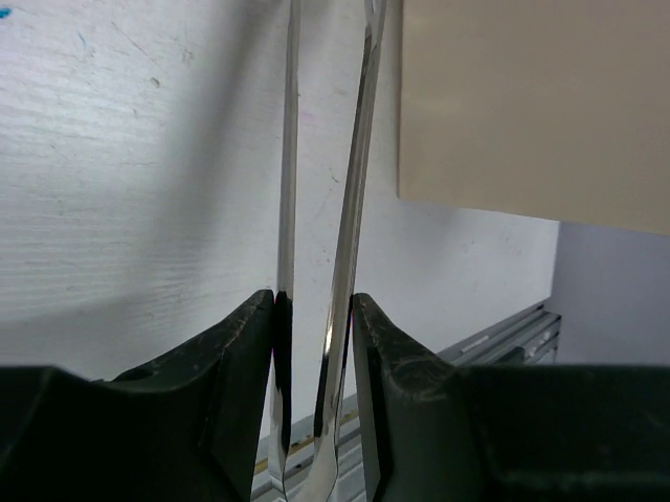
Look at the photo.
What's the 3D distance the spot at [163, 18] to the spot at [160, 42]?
10 mm
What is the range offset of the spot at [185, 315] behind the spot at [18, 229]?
53 mm
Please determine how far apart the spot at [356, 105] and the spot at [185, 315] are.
166 mm
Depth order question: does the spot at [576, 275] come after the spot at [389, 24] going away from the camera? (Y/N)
Y
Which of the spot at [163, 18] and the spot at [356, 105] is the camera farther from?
The spot at [356, 105]
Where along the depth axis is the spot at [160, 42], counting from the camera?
170 mm
